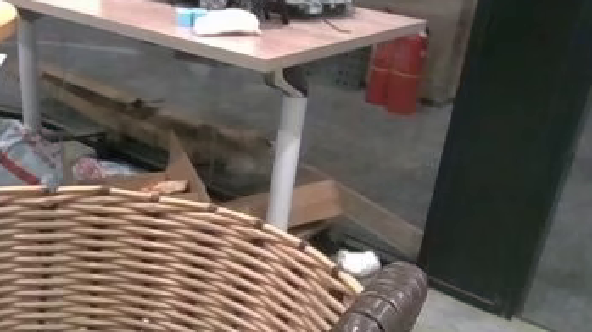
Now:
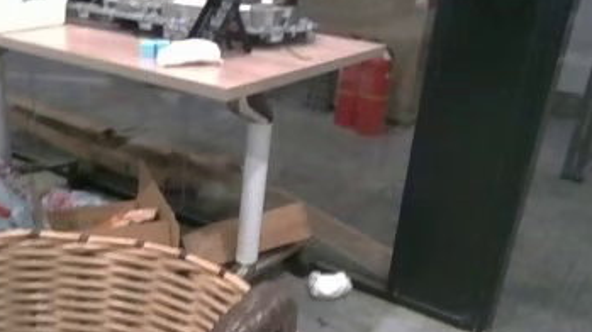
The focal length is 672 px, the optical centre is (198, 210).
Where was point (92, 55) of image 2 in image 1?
[128, 22]
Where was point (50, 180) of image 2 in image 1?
[78, 149]
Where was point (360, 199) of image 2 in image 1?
[392, 177]
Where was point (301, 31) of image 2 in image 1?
[340, 3]
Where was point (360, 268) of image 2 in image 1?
[389, 247]
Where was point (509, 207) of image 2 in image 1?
[547, 190]
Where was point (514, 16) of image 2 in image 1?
out of view
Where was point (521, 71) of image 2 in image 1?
[567, 51]
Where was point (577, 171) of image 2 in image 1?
out of view
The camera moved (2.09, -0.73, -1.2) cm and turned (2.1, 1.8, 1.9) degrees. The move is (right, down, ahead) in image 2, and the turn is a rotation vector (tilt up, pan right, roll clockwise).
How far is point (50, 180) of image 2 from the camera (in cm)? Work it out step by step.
Match in image 1: (78, 149)
Lens distortion: small
With the camera's turn undone = (78, 149) rotated by (-2.1, -1.8, -1.9) degrees = (55, 178)
Disparity in x = 55 − 50 = 5 px, too small to triangulate
Depth ≈ 259.9 cm
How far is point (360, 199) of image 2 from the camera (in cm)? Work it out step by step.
Match in image 1: (392, 177)
Lens distortion: small
With the camera's turn undone = (392, 177) rotated by (-2.1, -1.8, -1.9) degrees = (368, 196)
Disparity in x = 368 − 360 = 8 px, too small to triangulate
Depth ≈ 196.4 cm
